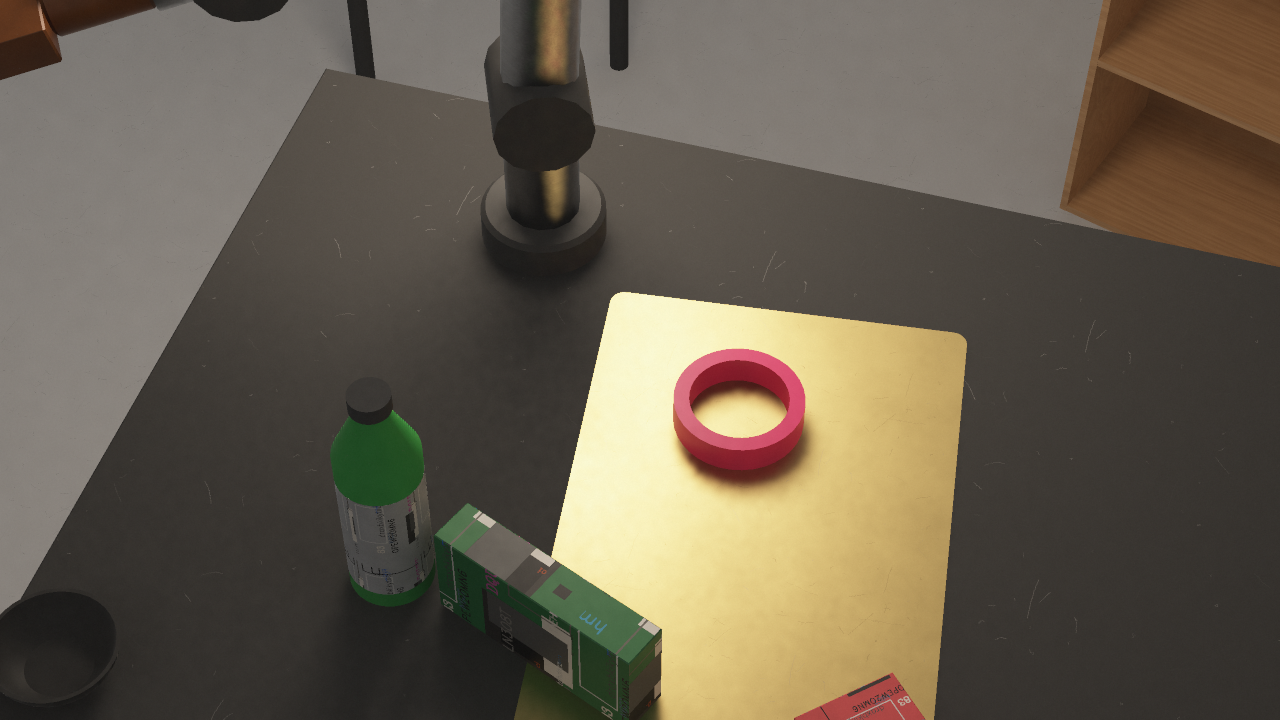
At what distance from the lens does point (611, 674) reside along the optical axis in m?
1.478

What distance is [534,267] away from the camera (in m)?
1.779

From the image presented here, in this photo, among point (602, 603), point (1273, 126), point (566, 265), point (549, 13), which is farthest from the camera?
point (1273, 126)

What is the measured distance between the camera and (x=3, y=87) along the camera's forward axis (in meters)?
3.325

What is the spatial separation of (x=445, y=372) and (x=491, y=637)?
0.820 ft

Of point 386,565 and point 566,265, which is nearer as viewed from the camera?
point 386,565

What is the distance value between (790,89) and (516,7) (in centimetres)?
175.5

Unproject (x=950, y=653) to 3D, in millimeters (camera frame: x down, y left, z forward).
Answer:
(206, -217, 1559)

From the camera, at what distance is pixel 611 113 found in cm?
329.4

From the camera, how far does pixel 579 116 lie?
1671mm

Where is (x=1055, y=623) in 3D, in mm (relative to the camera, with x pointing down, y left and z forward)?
(186, -294, 1576)

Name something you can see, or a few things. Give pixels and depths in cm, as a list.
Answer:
- box (549,615): 148.3 cm

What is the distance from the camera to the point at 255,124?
327.5 cm

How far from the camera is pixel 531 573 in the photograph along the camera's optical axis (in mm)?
1499

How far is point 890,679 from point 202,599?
490 millimetres

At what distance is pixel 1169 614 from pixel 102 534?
2.529ft

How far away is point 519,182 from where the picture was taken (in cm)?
174.3
